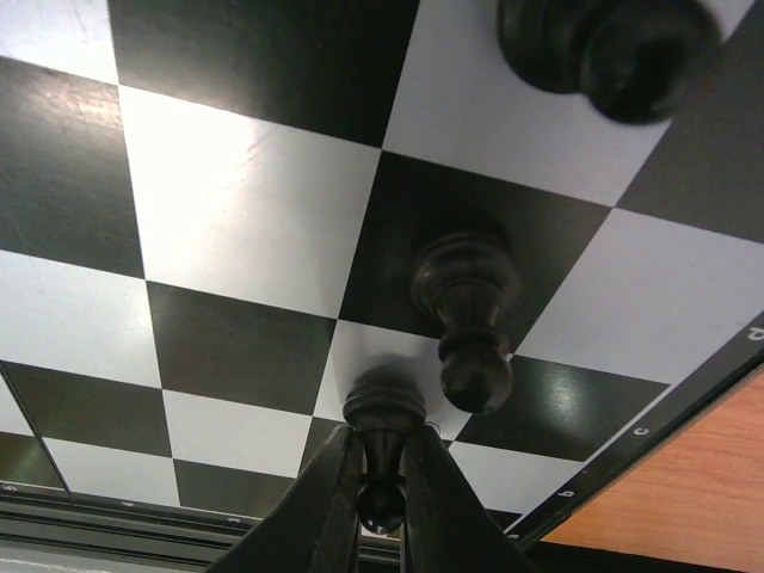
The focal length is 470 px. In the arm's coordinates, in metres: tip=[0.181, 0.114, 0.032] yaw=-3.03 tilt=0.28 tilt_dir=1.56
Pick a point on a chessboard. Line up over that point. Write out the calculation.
Chessboard: pixel (227, 170)
Spot straight below the gripper: (389, 422)
Error right in the image ≈ -0.021 m
Error up in the image ≈ 0.060 m
Image right, in the arm's axes = (cos(yaw), sin(yaw)) = (cos(-3.03), sin(-3.03)) = (-0.994, -0.111)
Image up, in the arm's axes = (-sin(yaw), cos(yaw)) = (0.111, -0.994)
Move = error right × image right + error up × image up = -0.021 × (-0.994, -0.111) + 0.060 × (0.111, -0.994) = (0.028, -0.057) m
Target = tip + move = (0.181, 0.114) + (0.028, -0.057) = (0.209, 0.057) m
Length of the move = √(0.028² + (-0.057)²) = 0.064 m
Lined up to begin with (within 0.02 m)? 0.064 ≥ 0.02, so no
